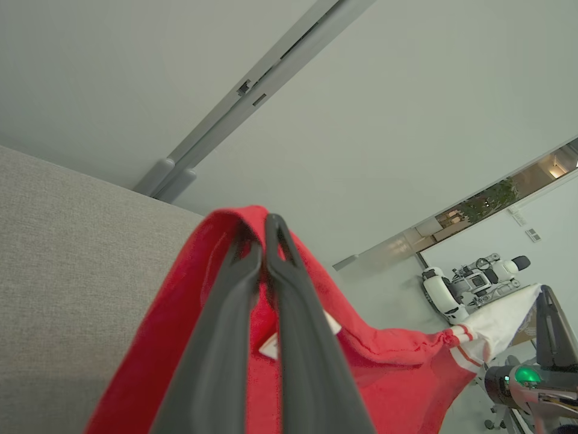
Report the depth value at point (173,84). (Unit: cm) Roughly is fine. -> Its depth is about 50 cm.
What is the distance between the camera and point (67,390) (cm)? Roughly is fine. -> Estimated at 18 cm.
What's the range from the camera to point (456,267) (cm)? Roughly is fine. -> Looks like 356 cm.
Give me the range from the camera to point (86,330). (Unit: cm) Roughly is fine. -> Somewhere near 21 cm.
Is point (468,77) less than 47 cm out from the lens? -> Nope.
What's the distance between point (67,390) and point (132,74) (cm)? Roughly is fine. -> 47 cm
